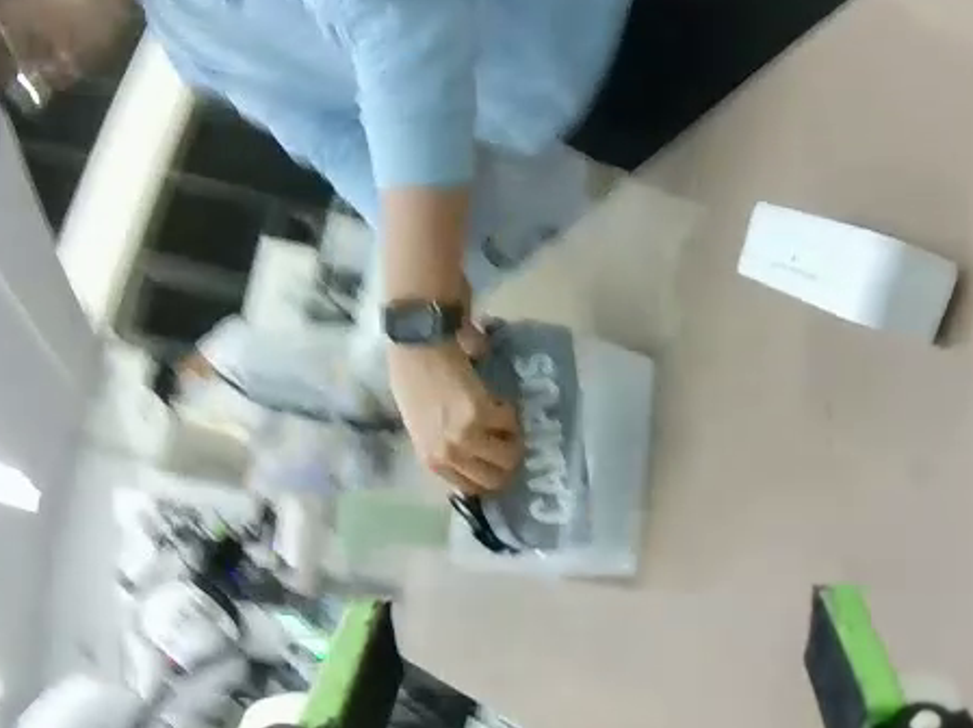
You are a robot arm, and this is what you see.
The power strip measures 0.048 m across.
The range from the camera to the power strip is 0.393 m.
